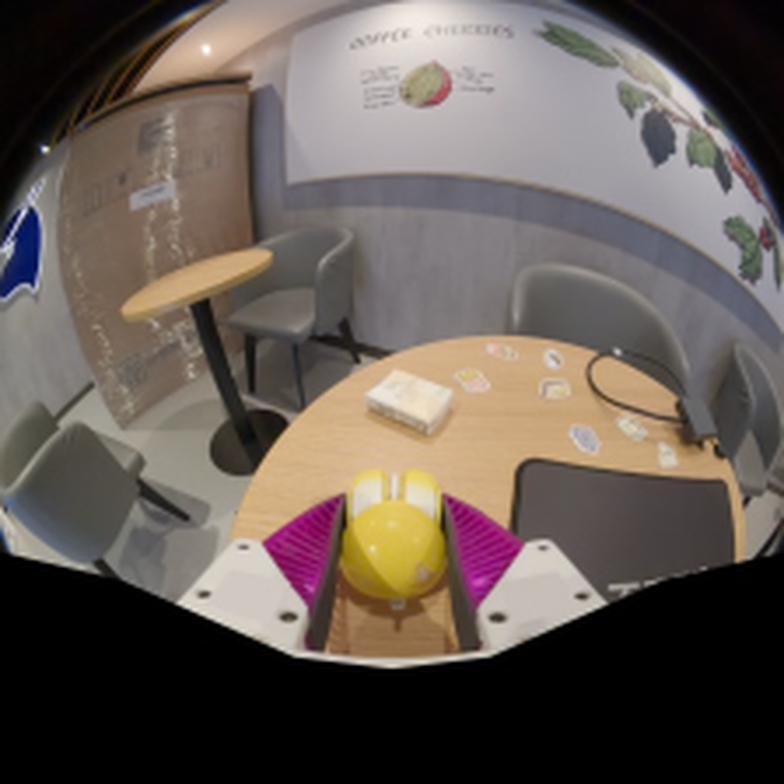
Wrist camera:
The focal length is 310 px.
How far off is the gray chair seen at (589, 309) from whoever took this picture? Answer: 85.4cm.
